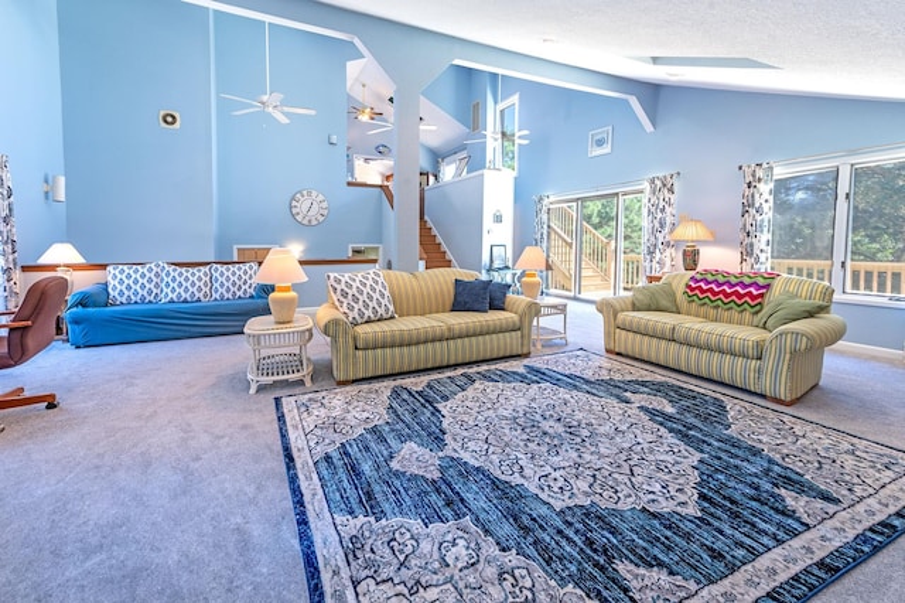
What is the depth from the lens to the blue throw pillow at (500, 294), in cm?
479.3
